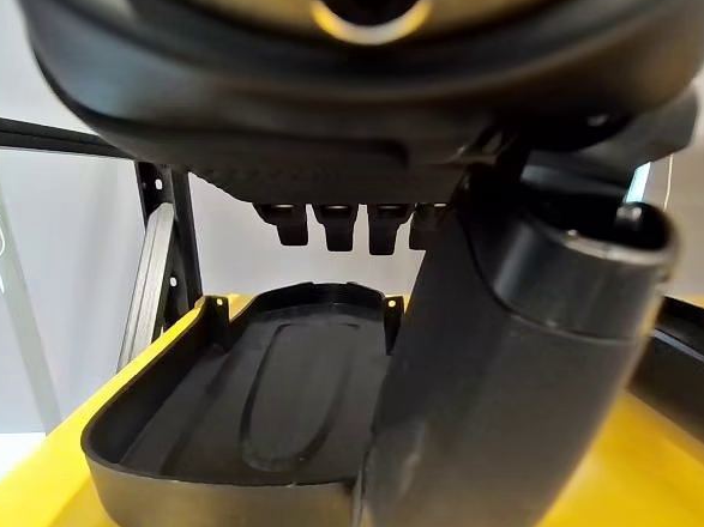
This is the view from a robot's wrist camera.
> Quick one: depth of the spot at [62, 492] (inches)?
5.5 inches
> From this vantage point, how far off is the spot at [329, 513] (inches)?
4.2 inches
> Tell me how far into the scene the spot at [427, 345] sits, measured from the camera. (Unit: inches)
2.7 inches
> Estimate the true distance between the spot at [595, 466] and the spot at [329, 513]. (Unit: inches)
4.5 inches
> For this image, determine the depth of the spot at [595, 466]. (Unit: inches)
5.7 inches
